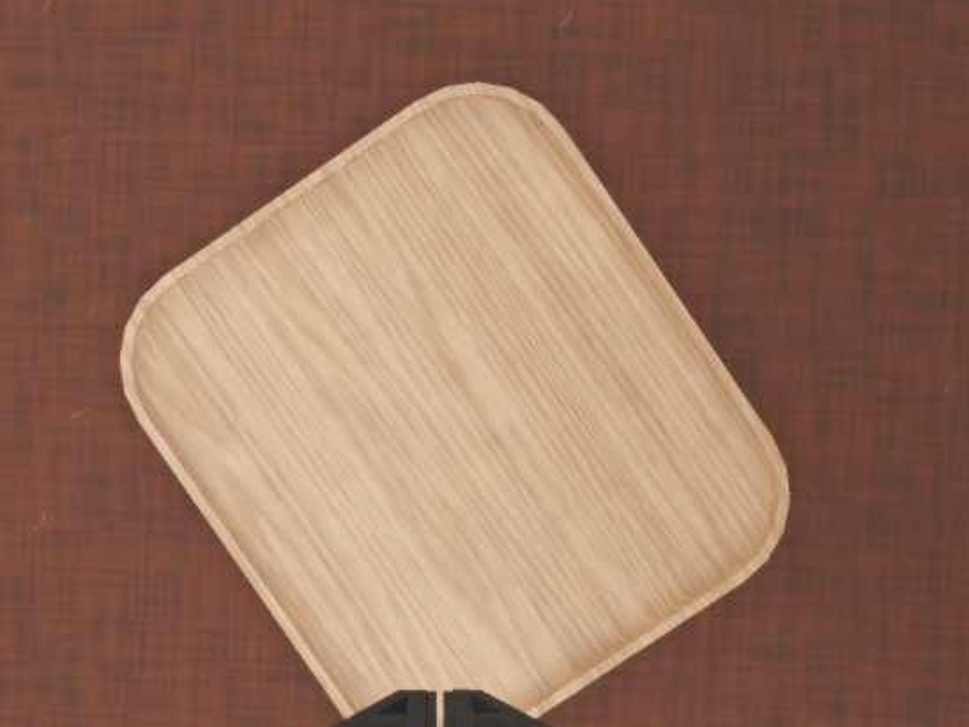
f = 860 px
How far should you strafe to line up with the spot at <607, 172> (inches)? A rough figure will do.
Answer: 3 in right
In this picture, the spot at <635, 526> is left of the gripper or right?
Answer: Right
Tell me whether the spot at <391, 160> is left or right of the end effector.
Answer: Left
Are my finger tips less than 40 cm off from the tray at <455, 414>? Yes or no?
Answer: Yes
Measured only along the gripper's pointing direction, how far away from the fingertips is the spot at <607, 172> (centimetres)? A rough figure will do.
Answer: 26 cm
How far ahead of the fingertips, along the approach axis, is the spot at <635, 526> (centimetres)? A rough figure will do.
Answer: 26 cm
